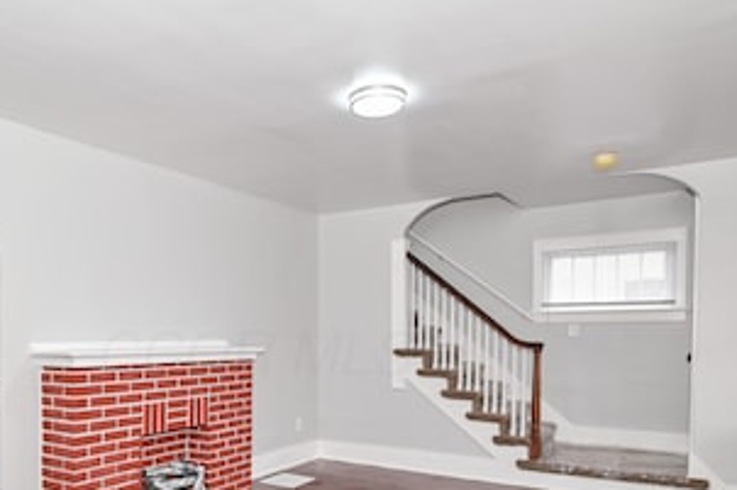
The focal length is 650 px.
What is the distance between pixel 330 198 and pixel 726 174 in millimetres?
3013

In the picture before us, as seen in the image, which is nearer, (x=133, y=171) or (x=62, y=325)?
(x=62, y=325)

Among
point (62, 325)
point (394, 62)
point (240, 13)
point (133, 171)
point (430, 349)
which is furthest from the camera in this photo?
point (430, 349)

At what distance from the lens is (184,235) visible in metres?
5.09

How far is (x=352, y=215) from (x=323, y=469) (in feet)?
8.40

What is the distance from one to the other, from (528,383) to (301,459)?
2313mm

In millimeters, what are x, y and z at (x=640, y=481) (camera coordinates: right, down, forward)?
(2067, 1865, 5243)

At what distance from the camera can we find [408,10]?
9.07ft

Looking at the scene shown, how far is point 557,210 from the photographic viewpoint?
7.14m

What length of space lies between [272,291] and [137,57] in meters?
3.39

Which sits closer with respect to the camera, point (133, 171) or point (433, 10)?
point (433, 10)

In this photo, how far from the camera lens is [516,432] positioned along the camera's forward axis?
596cm

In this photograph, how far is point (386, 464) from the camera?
6.19m

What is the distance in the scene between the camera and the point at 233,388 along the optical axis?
487 centimetres

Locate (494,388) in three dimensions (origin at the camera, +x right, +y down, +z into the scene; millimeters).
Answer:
(1115, 1353, 6122)

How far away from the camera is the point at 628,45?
10.6 ft

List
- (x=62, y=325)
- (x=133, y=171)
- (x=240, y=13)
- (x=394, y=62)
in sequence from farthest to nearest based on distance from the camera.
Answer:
(x=133, y=171) > (x=62, y=325) > (x=394, y=62) > (x=240, y=13)

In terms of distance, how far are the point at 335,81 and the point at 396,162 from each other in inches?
65.5

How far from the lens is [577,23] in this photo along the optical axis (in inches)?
117

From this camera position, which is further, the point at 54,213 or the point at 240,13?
the point at 54,213

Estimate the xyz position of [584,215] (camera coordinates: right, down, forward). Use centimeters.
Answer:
(205, -22, 703)

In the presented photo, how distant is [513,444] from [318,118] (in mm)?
3412

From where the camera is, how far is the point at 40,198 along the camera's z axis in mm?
3853
